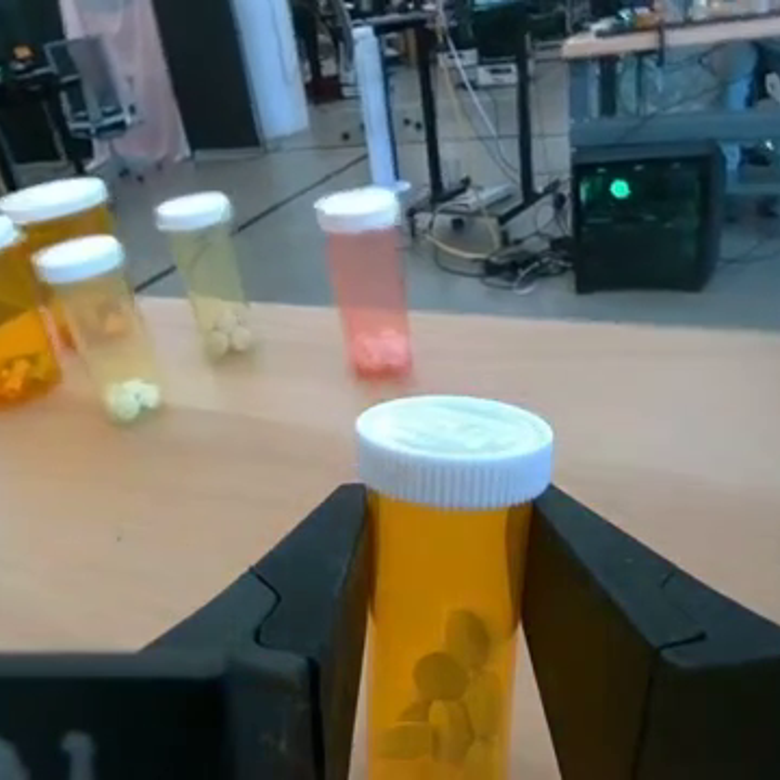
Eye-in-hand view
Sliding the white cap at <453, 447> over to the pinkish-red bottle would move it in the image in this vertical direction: up.
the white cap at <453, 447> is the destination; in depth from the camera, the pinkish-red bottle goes closer
